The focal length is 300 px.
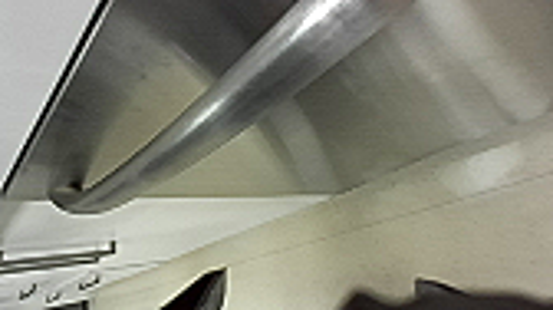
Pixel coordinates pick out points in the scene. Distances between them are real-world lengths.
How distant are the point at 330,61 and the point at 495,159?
0.76 metres

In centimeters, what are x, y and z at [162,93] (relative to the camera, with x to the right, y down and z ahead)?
(-7.8, -4.2, 20.6)

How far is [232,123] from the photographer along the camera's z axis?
161 millimetres

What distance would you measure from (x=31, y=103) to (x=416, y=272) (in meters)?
0.86

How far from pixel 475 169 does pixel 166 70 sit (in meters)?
0.78

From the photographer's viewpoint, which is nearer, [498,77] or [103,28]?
[103,28]

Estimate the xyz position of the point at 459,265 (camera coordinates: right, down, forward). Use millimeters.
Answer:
(447, 269, 725)

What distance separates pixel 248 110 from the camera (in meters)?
0.15

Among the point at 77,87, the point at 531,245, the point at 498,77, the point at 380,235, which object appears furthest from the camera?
the point at 380,235

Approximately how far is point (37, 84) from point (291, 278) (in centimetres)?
99.9

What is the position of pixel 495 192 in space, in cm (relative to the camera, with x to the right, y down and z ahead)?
(51.4, 8.9, 69.6)

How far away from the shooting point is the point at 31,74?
159 mm

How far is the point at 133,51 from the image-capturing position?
0.16 m

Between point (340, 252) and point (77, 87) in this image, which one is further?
point (340, 252)

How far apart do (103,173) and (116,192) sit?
0.09 metres

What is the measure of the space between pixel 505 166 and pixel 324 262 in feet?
1.84

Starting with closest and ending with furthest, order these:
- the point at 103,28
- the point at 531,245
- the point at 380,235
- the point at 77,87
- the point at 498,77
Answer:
the point at 103,28 < the point at 77,87 < the point at 498,77 < the point at 531,245 < the point at 380,235

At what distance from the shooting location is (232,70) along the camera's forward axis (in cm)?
14.8

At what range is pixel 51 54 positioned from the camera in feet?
0.49

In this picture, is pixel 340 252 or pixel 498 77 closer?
pixel 498 77

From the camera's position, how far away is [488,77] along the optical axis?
348 mm

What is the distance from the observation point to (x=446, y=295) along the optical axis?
0.24m

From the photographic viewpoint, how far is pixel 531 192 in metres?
0.65
